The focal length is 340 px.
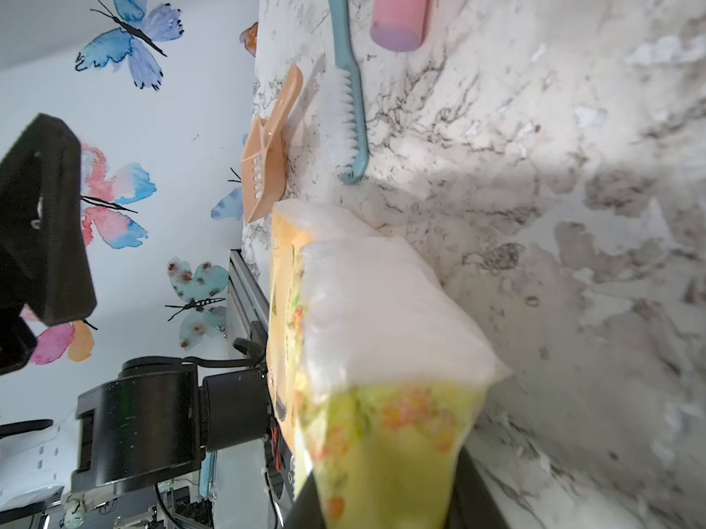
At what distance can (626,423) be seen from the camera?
88 millimetres

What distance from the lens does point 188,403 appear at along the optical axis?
0.962 feet

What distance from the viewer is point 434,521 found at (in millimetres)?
65

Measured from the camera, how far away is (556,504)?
106 mm

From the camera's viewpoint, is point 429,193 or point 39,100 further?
point 39,100

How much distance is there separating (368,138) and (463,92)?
0.08m

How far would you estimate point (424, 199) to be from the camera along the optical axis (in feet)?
0.53

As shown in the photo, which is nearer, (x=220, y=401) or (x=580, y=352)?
(x=580, y=352)

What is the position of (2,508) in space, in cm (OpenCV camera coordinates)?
(-28.6, 18.7, 30.8)

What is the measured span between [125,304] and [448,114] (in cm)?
56.7

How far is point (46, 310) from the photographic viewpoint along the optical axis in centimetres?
14.3

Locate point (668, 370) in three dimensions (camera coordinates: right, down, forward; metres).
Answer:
(0.081, 0.026, 0.080)

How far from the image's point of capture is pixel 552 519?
0.11m

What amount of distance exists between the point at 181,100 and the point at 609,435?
57.6 centimetres

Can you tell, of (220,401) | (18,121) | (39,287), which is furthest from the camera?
(18,121)

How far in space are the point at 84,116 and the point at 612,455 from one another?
23.81 inches

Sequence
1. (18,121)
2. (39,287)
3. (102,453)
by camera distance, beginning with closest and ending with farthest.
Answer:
1. (39,287)
2. (102,453)
3. (18,121)

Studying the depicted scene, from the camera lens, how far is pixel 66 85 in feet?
1.47

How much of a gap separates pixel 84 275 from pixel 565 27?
202 millimetres

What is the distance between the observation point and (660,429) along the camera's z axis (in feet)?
0.27

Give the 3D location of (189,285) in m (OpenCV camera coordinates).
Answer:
(-0.261, 0.031, 0.575)

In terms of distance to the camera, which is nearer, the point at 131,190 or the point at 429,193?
the point at 429,193

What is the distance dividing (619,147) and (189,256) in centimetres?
57.8
